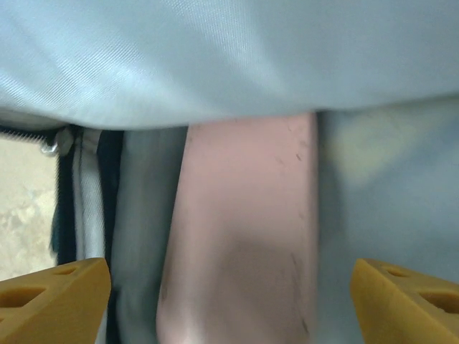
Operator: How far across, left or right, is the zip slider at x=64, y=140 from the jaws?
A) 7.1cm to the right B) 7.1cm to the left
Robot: B)
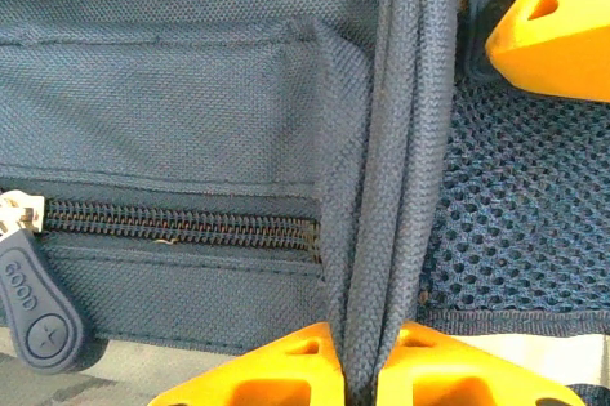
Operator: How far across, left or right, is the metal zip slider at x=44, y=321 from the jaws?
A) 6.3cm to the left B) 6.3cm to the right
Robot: A)
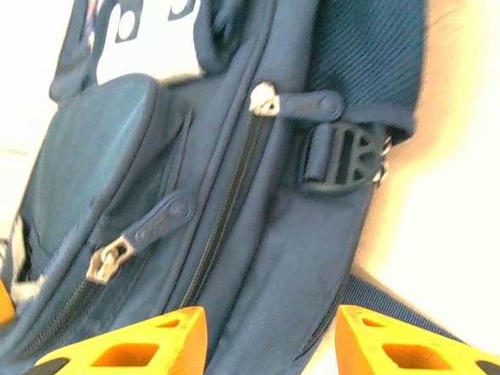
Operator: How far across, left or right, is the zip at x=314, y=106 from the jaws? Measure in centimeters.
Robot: 1.8cm to the right
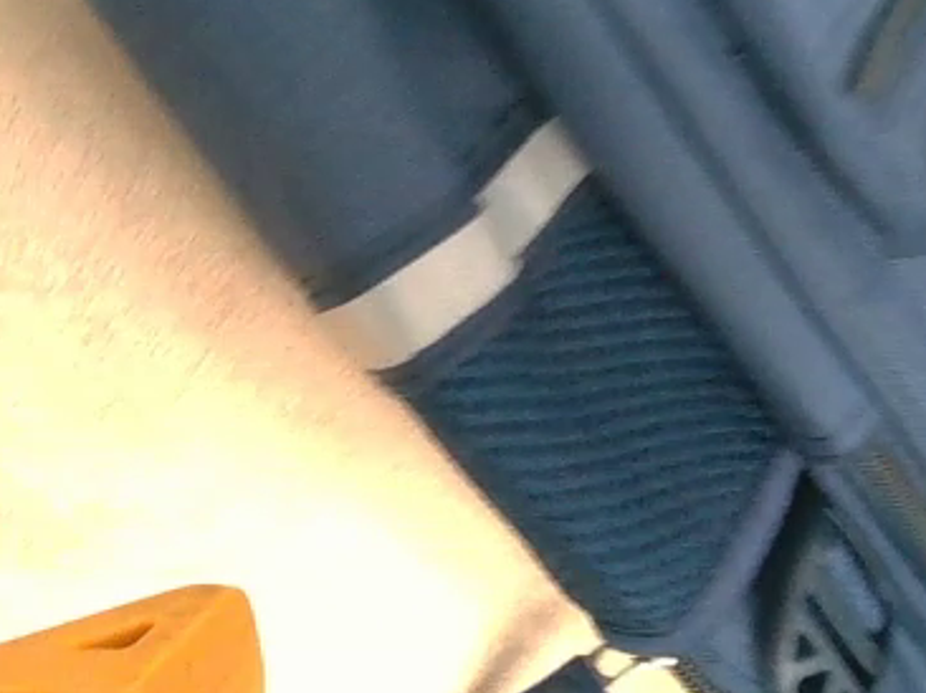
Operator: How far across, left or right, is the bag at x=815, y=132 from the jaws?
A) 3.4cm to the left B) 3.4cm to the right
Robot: B)
